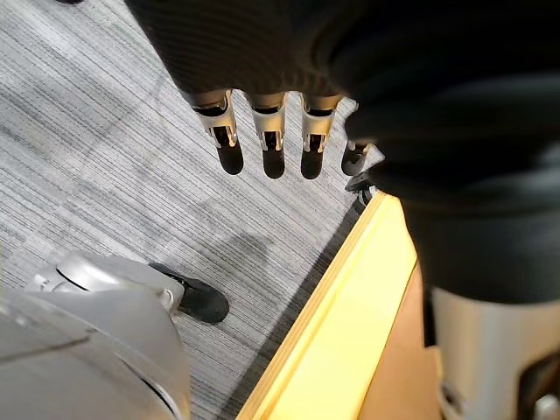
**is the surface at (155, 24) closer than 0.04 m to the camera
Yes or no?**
No

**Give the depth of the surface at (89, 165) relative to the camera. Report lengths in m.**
0.49 m

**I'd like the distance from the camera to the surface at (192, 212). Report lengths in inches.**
22 in

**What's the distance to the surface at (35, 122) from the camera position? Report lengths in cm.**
47 cm

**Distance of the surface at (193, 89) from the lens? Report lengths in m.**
0.09 m

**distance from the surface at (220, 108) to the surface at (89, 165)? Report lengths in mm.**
507 mm

